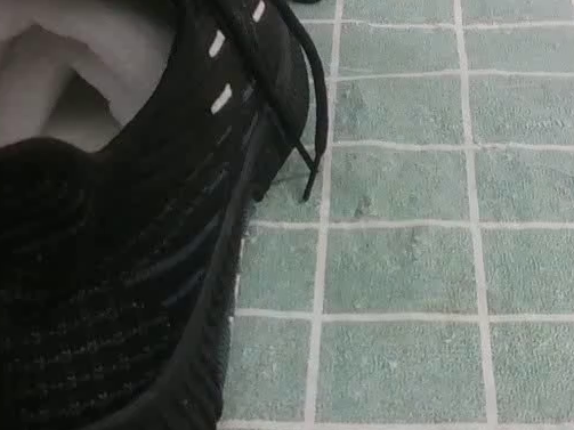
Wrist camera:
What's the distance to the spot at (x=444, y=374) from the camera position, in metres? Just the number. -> 0.279
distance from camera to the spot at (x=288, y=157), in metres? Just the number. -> 0.355
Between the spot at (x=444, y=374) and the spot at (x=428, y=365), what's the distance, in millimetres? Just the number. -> 6
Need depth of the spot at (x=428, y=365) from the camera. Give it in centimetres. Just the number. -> 28.2
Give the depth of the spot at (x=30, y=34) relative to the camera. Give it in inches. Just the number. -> 11.2
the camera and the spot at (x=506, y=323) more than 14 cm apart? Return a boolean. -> true
